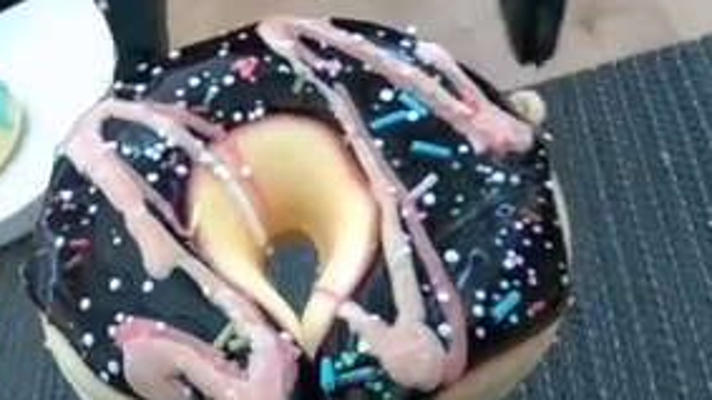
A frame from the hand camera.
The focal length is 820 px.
Check if the surface at x=179, y=147 is closer to camera than the surface at x=38, y=366. Return a boolean.
true

Find which of the surface at x=184, y=280 and the surface at x=376, y=46 lies farther from the camera.
surface at x=376, y=46

What's the depth to the surface at x=537, y=373? Answer in centimeters. Number only.
26.3

Of the surface at x=386, y=272 and the surface at x=587, y=184, which has the smaller depth?
surface at x=386, y=272

